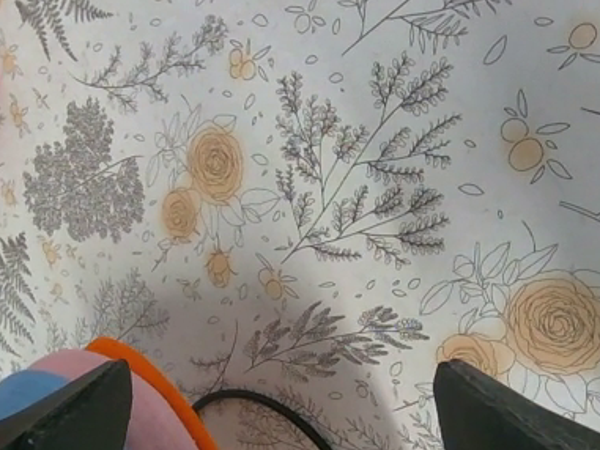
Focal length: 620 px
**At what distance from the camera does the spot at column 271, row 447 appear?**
Approx. 13.1 in.

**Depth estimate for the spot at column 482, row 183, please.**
Approx. 9.5 in.

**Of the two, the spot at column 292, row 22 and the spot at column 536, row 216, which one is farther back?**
The spot at column 292, row 22.

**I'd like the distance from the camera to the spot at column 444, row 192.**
Approx. 9.9 in.

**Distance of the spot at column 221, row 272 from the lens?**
Approx. 13.2 in.

